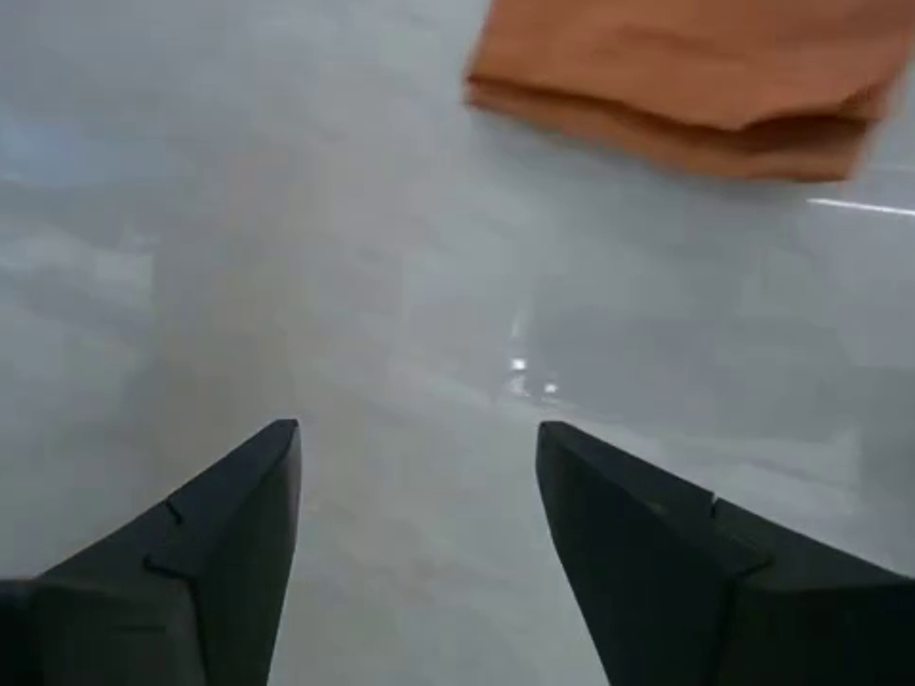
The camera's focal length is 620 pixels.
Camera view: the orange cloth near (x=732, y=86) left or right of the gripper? Right, I think.
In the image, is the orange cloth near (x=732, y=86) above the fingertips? Yes.
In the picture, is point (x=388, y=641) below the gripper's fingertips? Yes.
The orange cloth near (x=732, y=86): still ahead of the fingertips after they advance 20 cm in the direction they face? no
